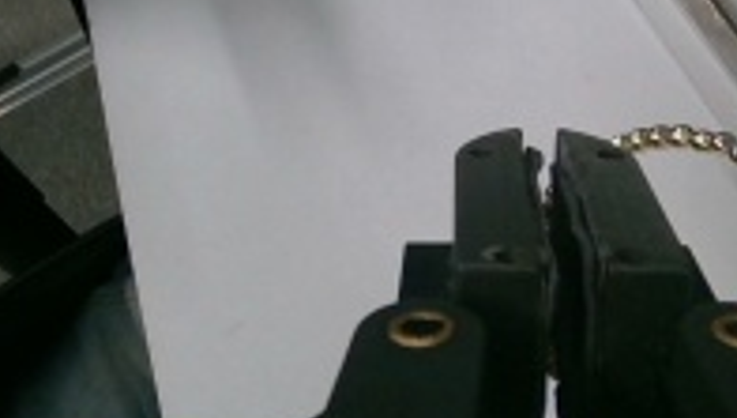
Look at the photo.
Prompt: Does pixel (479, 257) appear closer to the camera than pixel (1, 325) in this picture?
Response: yes

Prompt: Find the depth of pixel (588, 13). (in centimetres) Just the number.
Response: 27.3

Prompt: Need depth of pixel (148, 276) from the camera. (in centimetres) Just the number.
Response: 30.1

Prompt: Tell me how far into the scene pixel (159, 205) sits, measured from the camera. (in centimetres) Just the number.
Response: 31.3

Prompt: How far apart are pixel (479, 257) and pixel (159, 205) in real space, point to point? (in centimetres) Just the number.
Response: 25.0

